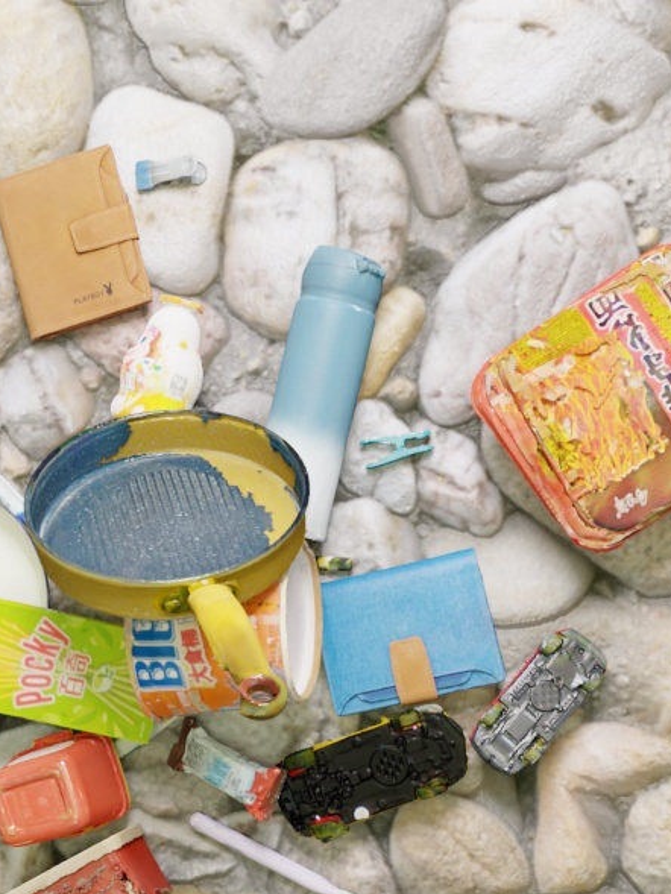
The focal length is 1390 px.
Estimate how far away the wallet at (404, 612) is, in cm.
105.1
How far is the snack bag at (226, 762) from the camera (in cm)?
106.6
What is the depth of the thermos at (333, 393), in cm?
104.9
